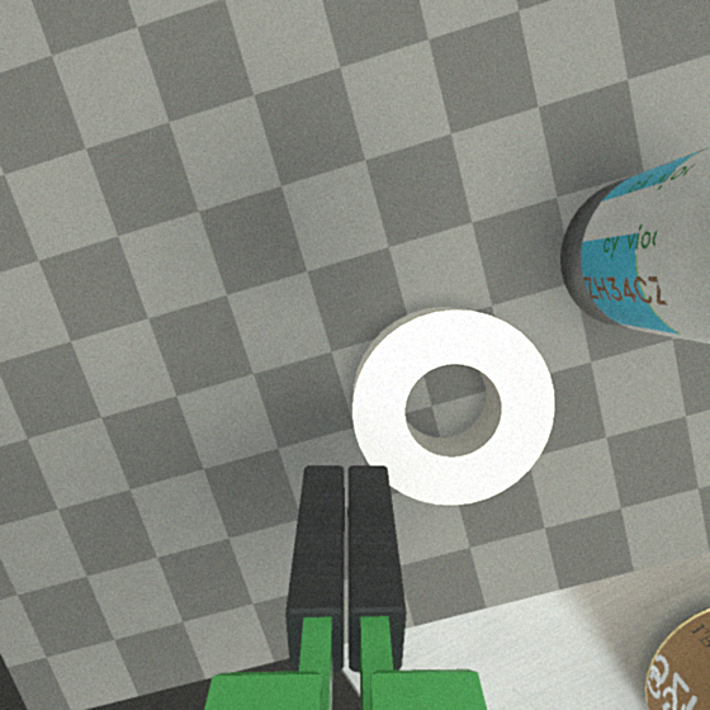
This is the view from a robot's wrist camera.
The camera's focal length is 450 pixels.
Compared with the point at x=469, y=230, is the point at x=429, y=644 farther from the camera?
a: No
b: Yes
b
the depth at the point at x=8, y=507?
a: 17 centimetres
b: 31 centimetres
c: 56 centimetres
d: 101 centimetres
a
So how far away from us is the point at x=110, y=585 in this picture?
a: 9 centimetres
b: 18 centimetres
b
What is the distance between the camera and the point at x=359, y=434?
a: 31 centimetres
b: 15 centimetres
b
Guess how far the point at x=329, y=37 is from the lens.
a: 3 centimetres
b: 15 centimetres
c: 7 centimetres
b
